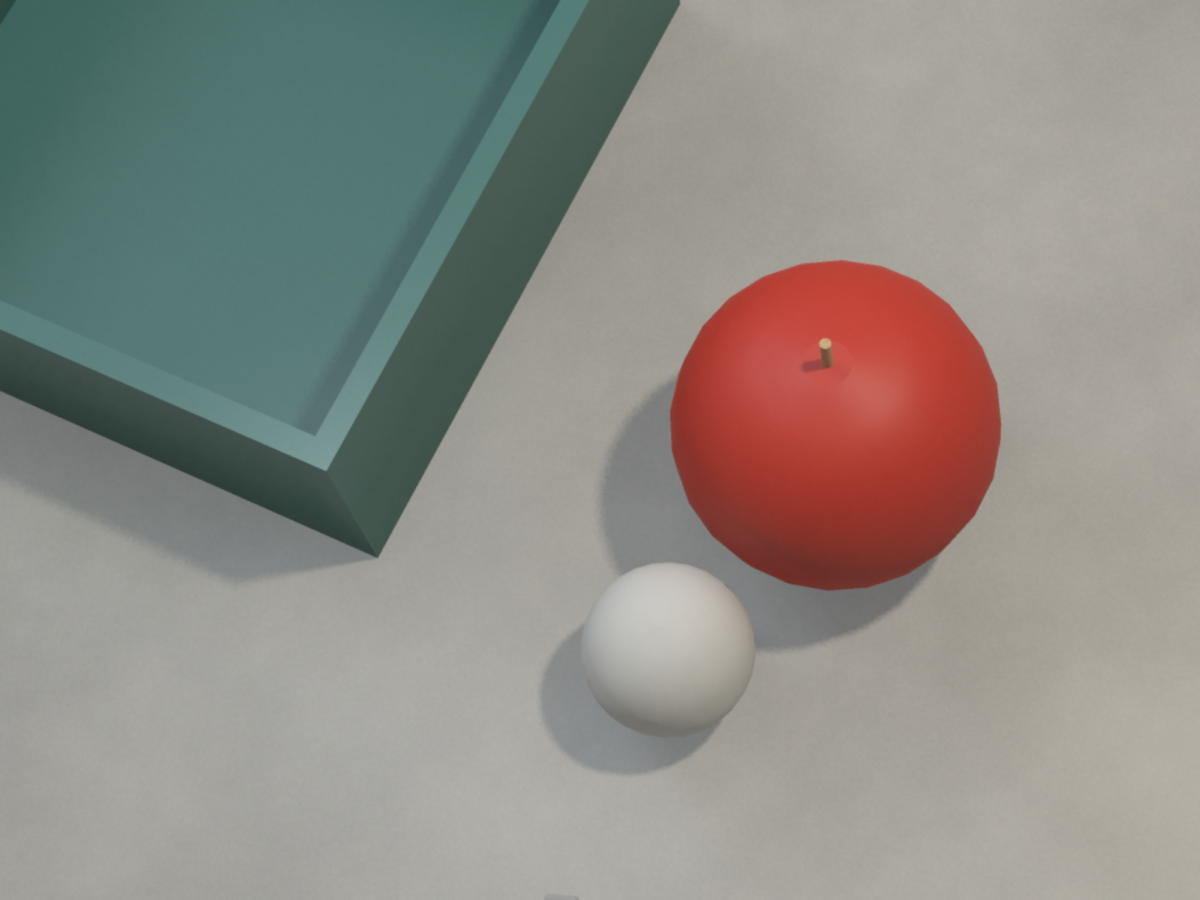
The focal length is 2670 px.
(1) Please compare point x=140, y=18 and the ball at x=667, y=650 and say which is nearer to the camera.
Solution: The ball at x=667, y=650.
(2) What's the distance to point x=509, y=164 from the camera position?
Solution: 24.7 inches.
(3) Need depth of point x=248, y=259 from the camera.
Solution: 26.8 inches.
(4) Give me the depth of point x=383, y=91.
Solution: 27.3 inches.
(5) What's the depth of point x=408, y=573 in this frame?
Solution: 25.4 inches.
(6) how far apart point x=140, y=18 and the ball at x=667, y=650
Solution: 9.6 inches.
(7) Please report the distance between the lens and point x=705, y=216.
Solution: 26.5 inches.
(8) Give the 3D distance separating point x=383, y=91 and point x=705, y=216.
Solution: 3.6 inches.
